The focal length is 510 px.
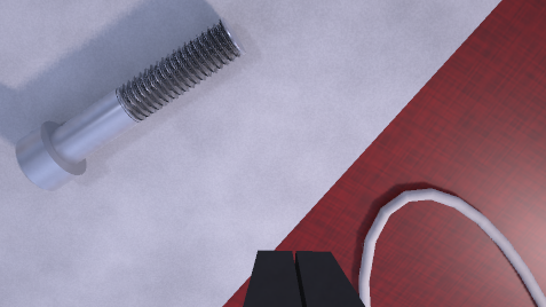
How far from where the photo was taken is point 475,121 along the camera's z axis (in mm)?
213

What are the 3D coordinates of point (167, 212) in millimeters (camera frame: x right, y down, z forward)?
(-46, 26, 220)

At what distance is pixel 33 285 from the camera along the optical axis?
0.231 m

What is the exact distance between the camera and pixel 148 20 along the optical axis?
0.625 feet

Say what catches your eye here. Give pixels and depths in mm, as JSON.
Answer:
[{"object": "bolt", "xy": [123, 109], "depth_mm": 182}]

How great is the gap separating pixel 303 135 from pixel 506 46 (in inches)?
3.35

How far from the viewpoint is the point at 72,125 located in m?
0.186

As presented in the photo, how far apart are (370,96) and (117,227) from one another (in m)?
0.123

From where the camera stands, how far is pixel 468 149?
0.217 m

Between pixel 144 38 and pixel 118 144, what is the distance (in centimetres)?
4.6

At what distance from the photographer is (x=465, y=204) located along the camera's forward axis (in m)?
0.222

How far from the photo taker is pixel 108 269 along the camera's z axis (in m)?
0.229

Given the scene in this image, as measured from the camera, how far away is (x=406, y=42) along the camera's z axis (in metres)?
0.199

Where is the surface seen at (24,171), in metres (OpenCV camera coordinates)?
(-0.093, 0.007, 0.184)

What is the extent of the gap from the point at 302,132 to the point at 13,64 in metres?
0.119
